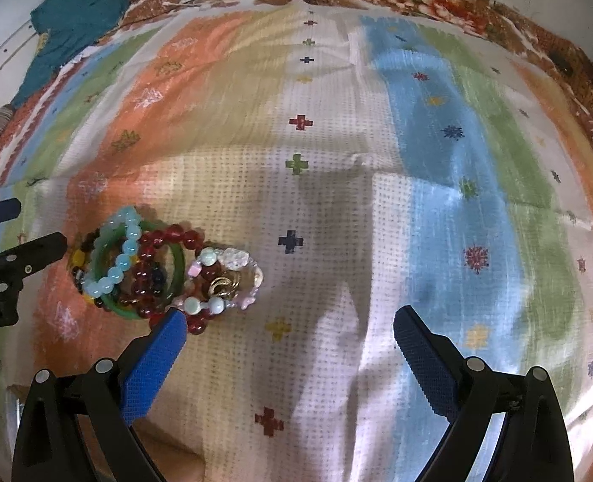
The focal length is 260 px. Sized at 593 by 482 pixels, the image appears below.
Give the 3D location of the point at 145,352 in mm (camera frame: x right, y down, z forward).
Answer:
(-52, 39, 73)

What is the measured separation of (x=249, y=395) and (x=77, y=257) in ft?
0.611

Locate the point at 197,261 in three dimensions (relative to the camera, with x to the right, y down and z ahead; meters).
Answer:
(-0.065, 0.013, 0.162)

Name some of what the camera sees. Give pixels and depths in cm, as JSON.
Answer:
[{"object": "red beads", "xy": [193, 324], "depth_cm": 15.3}]

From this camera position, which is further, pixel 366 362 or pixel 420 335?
pixel 366 362

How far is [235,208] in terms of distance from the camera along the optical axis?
0.186m

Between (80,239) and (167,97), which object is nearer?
(80,239)

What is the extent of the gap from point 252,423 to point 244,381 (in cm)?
2.8

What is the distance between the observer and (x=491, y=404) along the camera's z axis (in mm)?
45

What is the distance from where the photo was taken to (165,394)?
0.139 meters

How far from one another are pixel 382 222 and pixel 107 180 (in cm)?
23.9

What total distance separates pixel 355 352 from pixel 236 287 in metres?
0.085

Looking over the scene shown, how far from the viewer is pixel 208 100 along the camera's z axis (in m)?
0.233

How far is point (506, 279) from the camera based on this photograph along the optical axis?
155 millimetres

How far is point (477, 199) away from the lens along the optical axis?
0.177 metres

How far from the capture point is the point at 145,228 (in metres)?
0.176

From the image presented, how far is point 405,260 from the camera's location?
0.537ft

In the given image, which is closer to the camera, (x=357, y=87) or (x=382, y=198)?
(x=382, y=198)
